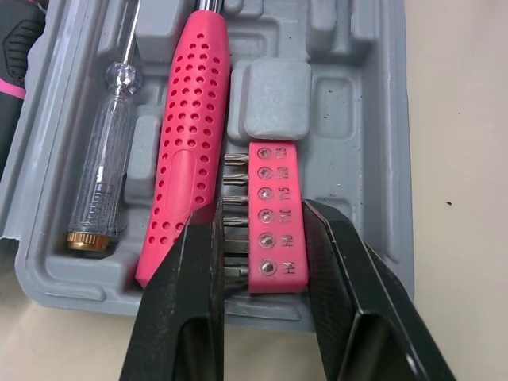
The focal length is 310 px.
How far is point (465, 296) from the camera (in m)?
0.100
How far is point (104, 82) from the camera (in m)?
0.118
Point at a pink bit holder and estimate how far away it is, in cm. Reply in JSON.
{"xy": [279, 199], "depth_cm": 9.5}
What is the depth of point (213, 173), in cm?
10.4
